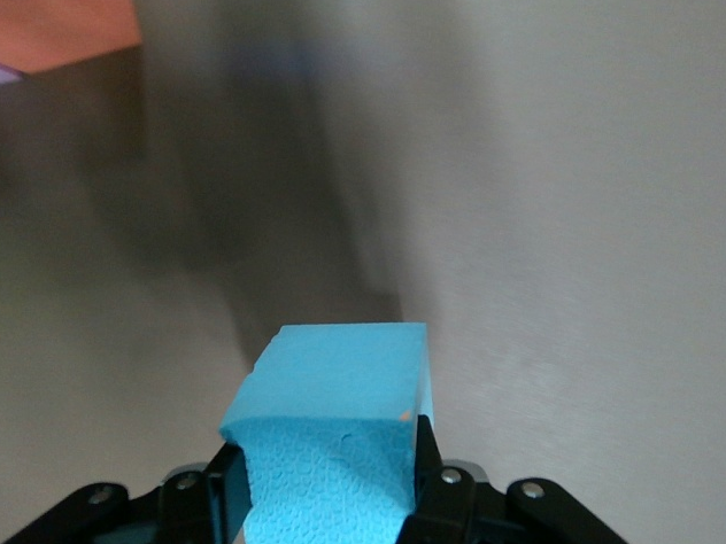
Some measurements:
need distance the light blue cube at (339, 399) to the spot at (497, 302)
107 millimeters
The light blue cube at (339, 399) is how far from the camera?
123 millimeters
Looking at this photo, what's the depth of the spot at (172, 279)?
216 millimeters
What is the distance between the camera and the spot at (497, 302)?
203 millimeters
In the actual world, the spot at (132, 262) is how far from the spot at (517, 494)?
196 millimeters
